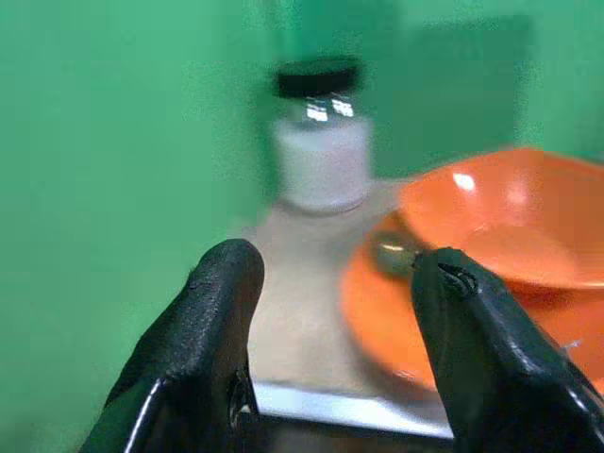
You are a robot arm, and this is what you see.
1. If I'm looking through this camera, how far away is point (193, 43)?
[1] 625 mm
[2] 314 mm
2
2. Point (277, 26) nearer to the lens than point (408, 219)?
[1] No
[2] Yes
1
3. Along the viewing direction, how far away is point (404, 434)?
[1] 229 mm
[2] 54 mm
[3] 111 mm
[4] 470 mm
1
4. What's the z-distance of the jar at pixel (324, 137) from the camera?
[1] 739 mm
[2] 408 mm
2
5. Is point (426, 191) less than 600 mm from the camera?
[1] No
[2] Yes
2
